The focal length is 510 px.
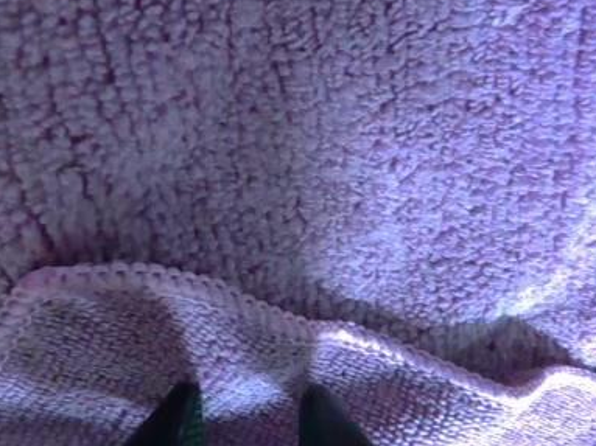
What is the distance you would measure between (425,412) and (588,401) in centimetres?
5.4

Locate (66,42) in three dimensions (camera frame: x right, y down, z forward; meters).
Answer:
(-0.031, -0.024, 0.064)

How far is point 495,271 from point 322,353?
0.141 feet

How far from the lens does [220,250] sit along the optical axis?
3.20 inches

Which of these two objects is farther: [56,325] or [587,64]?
[587,64]

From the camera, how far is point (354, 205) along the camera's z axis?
94 millimetres

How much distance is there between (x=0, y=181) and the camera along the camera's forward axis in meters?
0.065

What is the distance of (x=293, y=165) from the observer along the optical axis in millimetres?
83

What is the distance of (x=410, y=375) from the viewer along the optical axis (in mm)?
108

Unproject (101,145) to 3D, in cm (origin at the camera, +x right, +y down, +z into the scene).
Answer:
(-2.7, -1.1, 6.8)

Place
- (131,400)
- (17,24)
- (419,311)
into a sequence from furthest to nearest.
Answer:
(419,311) > (131,400) > (17,24)

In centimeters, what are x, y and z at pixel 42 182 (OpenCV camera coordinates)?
(-3.5, -0.6, 6.7)

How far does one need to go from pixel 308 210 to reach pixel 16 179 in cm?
4.5

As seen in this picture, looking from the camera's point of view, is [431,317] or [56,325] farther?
[431,317]

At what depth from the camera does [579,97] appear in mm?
101

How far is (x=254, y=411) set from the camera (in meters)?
0.093

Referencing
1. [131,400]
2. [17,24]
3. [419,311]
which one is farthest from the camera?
[419,311]

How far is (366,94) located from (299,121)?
13 mm

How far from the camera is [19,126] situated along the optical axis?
65 mm

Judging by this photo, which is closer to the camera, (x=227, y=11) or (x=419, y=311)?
(x=227, y=11)

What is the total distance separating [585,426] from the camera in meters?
0.143

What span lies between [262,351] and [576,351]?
0.283 ft

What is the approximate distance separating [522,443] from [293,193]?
100 millimetres
